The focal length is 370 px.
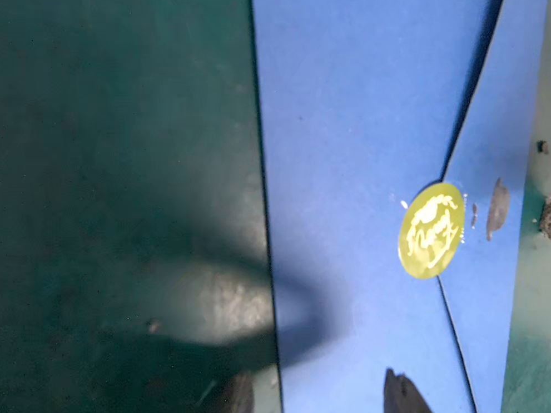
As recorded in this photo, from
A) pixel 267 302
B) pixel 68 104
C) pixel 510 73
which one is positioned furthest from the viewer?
pixel 510 73

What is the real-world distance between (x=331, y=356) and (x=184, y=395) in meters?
0.041

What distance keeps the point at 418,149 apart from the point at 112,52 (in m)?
0.081

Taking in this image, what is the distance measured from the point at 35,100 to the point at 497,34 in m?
0.124

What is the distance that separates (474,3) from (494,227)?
0.076 metres

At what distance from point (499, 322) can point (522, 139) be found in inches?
2.90

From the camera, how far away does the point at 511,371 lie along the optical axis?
0.553 ft

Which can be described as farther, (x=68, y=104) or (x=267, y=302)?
(x=267, y=302)

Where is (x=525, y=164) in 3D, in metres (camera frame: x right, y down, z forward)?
(0.098, -0.015, 0.134)

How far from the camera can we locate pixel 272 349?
3.99 inches

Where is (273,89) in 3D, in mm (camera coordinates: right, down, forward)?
(0, -25, 82)

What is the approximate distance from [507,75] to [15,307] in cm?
14.4

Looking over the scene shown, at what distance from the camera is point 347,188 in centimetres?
9.8

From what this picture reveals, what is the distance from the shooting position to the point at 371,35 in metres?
0.090

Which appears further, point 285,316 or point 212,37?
point 285,316

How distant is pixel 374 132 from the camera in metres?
0.098

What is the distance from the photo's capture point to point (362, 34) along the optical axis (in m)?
0.089

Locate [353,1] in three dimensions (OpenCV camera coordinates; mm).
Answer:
(19, -46, 85)

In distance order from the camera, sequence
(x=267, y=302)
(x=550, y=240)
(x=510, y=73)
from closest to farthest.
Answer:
(x=267, y=302), (x=510, y=73), (x=550, y=240)

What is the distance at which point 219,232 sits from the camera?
0.086 metres

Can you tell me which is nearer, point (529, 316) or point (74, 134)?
point (74, 134)

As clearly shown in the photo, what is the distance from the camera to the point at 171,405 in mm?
92

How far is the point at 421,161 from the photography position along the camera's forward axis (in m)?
0.108
